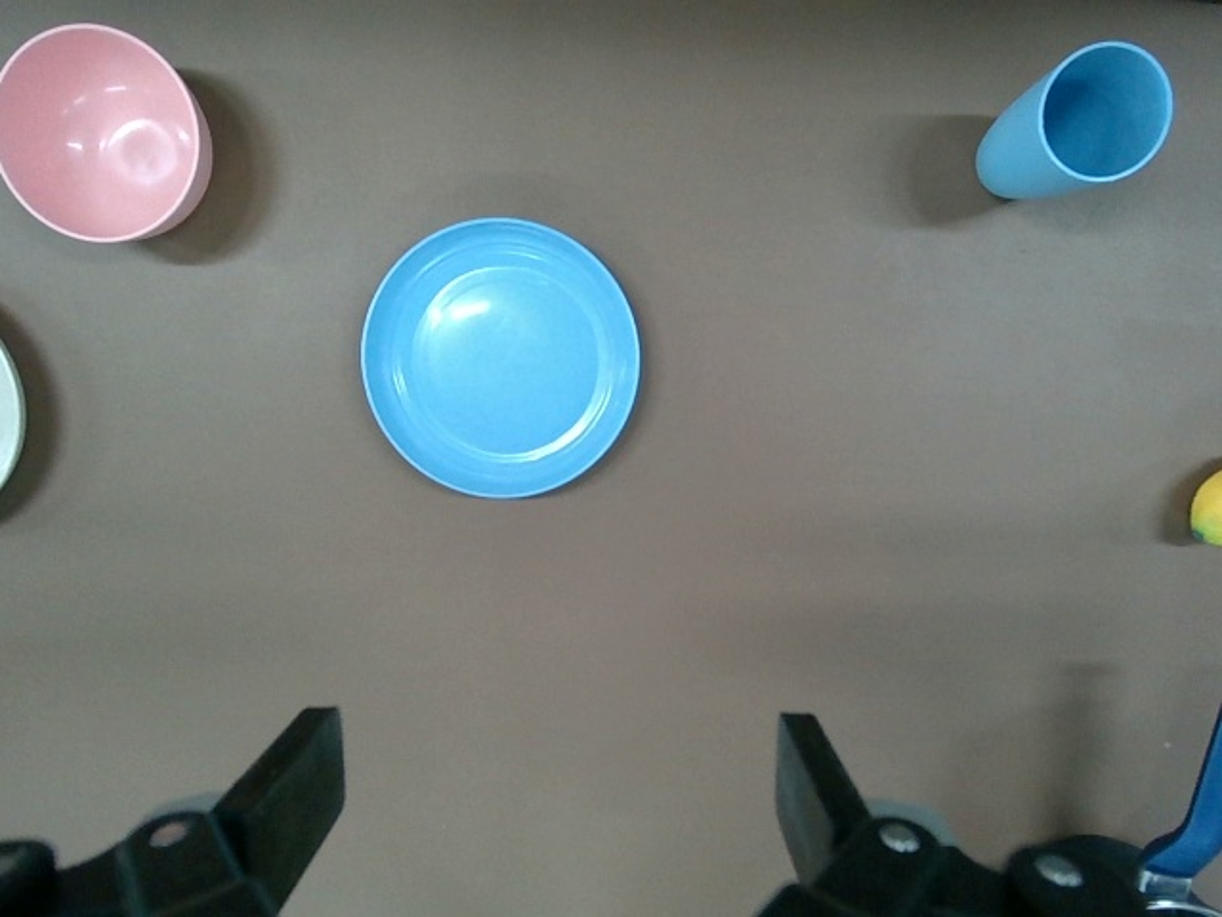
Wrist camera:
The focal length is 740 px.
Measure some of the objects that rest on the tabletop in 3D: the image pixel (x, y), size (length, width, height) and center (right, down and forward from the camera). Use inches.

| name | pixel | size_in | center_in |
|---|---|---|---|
| blue cup | [1100, 115] | [3.4, 3.2, 3.5] | [11.7, -8.5, 19.1] |
| blue plate | [501, 356] | [7.6, 7.6, 0.8] | [-3.1, -2.8, 21.3] |

